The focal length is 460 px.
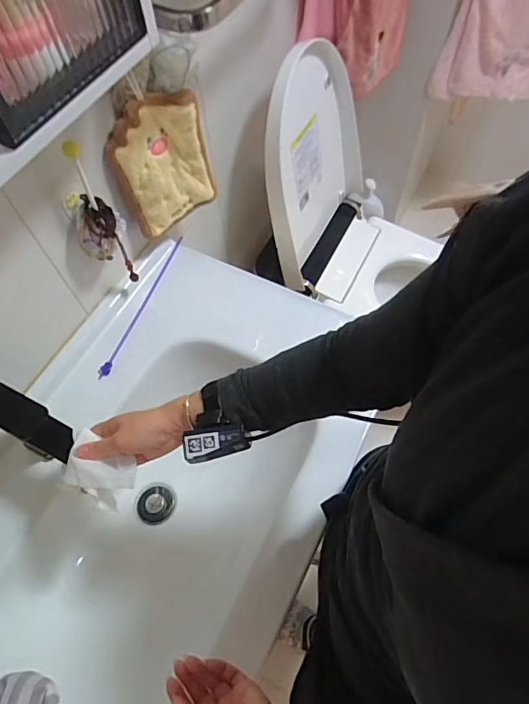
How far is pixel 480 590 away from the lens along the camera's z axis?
215 millimetres

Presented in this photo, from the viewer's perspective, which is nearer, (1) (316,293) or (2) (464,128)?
(1) (316,293)

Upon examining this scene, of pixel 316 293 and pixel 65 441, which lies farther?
pixel 316 293

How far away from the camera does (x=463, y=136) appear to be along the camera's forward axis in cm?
184.6

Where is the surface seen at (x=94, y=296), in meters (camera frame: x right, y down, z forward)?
(-0.276, -0.091, 0.751)

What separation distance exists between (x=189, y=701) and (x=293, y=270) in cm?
93.5

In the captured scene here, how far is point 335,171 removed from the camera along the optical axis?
1.25m

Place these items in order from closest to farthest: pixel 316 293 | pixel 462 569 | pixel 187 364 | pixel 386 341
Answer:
pixel 462 569
pixel 386 341
pixel 187 364
pixel 316 293

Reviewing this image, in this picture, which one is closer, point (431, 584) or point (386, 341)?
point (431, 584)

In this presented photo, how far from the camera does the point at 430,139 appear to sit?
1759 mm

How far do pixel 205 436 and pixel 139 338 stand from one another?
0.32 meters

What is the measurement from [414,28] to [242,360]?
3.746 feet

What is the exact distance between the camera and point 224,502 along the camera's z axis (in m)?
0.78

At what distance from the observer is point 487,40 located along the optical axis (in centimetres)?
123.8

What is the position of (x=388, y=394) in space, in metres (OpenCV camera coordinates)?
(0.118, 0.041, 0.437)

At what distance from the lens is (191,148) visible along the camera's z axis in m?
0.71

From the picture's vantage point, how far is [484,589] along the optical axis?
21.4cm

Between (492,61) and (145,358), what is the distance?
1.29m

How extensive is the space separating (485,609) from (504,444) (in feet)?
0.25

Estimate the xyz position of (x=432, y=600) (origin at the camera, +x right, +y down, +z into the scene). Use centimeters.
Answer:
(8.6, 12.8, 23.7)

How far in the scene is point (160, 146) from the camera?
0.68 metres

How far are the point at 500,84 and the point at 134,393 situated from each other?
1.39 m

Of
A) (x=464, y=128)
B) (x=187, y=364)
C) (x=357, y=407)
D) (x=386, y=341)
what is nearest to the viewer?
(x=386, y=341)
